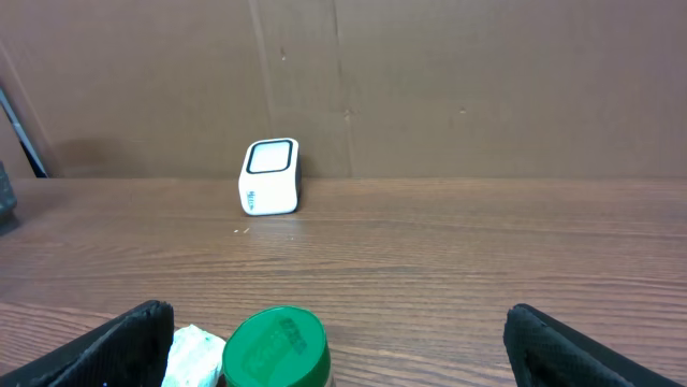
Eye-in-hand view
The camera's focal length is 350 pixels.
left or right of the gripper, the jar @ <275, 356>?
I'm going with left.
